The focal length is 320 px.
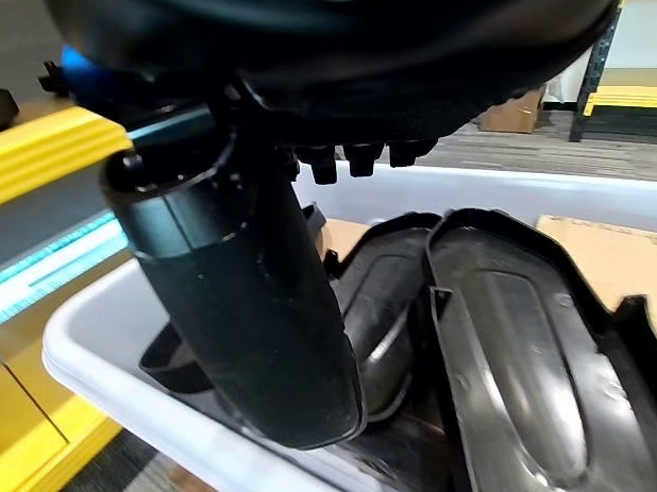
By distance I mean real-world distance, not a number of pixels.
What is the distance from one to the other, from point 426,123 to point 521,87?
0.016 meters

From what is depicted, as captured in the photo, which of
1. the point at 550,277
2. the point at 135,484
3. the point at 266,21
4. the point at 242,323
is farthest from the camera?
the point at 135,484

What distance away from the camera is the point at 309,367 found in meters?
0.080

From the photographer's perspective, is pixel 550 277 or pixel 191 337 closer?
pixel 191 337

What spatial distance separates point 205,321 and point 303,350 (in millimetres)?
24

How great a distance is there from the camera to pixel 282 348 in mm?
74

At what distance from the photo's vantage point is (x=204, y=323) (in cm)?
6.8

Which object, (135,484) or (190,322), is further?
(135,484)

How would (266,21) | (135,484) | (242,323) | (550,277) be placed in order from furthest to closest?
(135,484), (550,277), (242,323), (266,21)

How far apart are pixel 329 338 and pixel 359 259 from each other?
216 mm

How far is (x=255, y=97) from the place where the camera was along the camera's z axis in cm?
5.6

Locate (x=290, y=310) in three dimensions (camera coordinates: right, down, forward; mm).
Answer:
(-9, 15, 72)

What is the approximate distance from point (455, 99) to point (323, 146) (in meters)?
0.027

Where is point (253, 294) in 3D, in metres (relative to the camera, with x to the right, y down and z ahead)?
(-0.016, 0.010, 0.066)

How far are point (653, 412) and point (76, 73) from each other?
25.3 cm

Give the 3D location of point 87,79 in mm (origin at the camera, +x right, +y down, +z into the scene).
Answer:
(-38, -26, 51)

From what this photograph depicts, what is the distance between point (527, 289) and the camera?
216 millimetres

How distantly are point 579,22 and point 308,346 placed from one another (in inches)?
3.03

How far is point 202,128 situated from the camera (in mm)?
58

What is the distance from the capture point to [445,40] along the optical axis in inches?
1.80

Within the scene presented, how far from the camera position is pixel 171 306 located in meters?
0.068

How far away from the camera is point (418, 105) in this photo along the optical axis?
0.057 metres

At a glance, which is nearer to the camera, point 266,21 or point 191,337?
point 266,21
